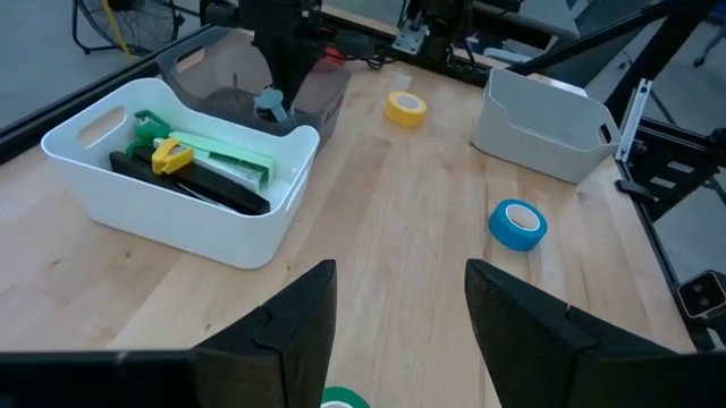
Operator: If the blue tape were pushed directly away from the centre of the photo, which way would it move in the image, left or right?
Robot: Right.
Operator: If you cut the picture in two and binned the half with the part of the white bin at (182,198), which half, right or left, did you bin?
Robot: Left.
Operator: Sliding the blue tape straight sideways out of the frame, which way is the shorter trip, right or left?
Robot: Right.
